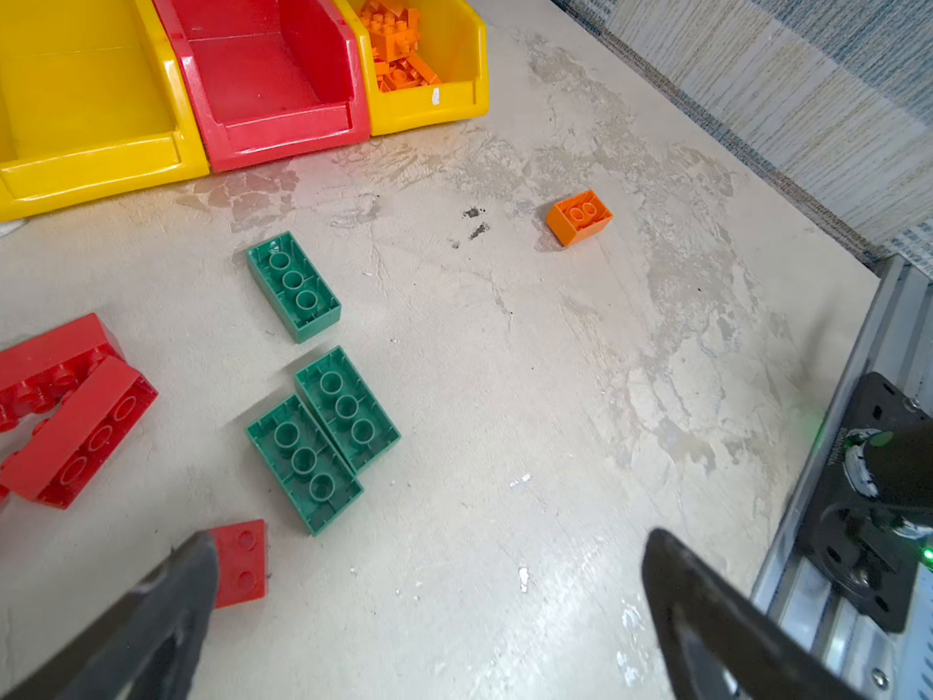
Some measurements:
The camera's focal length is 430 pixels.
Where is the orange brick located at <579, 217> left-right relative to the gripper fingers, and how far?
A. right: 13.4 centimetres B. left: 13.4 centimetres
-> A. right: 13.4 centimetres
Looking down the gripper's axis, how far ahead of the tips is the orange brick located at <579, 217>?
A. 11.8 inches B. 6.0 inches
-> A. 11.8 inches
